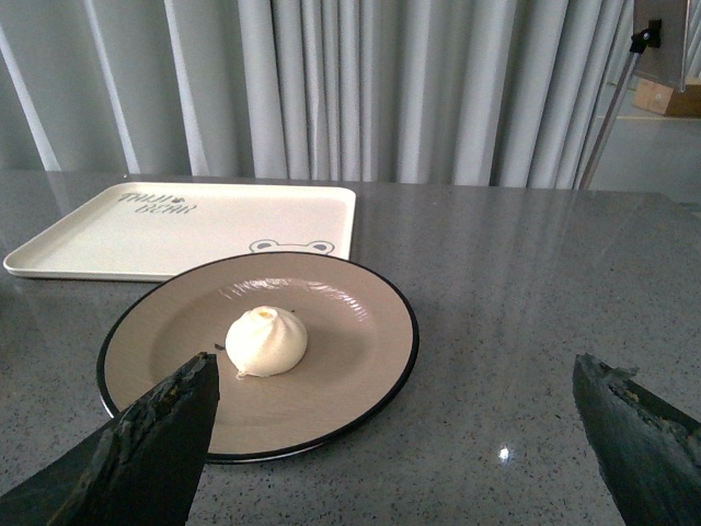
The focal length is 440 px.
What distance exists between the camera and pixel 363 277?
1.244 ft

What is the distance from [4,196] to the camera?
65.1 centimetres

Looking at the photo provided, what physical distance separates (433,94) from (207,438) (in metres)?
0.656

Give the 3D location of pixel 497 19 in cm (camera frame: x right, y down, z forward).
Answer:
(20.0, -33.9, 58.8)

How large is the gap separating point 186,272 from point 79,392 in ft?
0.395

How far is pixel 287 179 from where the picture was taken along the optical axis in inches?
28.91

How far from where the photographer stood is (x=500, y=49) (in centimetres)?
60.5

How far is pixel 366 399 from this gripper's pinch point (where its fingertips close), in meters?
0.177

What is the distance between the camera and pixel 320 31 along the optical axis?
61.1cm

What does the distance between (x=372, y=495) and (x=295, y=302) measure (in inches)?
6.84

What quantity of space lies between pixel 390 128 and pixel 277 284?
41.4 cm

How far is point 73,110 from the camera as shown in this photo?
0.721m

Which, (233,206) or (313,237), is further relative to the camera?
(233,206)

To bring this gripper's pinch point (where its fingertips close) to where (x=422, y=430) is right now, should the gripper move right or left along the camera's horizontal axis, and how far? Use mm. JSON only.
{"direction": "right", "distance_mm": 40}

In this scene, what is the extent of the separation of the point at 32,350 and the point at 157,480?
1.201 ft

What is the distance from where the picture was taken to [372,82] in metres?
0.640

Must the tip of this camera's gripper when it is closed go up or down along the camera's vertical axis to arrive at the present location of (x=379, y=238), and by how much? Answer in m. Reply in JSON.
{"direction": "up", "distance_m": 0.060}

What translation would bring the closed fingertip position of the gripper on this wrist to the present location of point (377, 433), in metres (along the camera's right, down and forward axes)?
(0.010, 0.088, 0.190)

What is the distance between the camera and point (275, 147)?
708 mm

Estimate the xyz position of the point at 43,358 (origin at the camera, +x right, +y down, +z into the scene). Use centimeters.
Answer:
(-24.9, 7.3, 35.0)

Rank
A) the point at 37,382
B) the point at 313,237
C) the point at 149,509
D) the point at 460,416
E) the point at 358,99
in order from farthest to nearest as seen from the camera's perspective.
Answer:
the point at 358,99 → the point at 313,237 → the point at 37,382 → the point at 460,416 → the point at 149,509

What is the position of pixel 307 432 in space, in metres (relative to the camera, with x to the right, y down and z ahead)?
(-0.025, 0.093, 0.246)

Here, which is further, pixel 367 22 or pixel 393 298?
pixel 367 22

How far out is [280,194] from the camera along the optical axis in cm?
65.7

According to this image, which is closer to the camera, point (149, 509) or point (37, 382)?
point (149, 509)

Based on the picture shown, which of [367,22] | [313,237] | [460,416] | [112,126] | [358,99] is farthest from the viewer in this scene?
[112,126]

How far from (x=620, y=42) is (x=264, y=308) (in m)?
0.640
